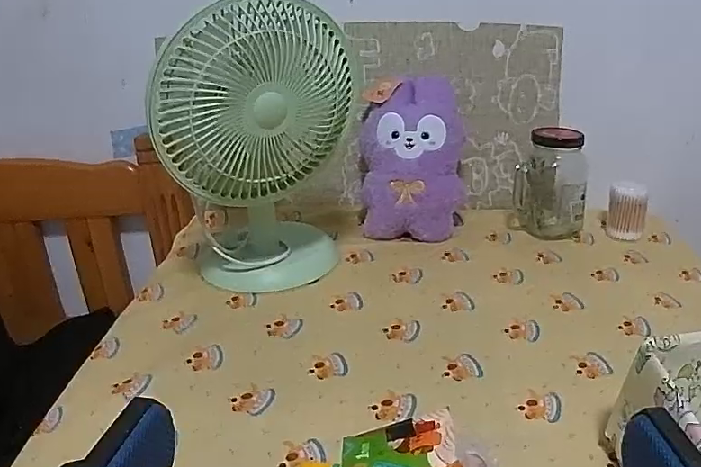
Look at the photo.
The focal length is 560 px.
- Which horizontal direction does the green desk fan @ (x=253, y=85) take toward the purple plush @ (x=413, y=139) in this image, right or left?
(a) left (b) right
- (b)
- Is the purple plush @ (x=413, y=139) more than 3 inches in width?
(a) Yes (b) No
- (a)
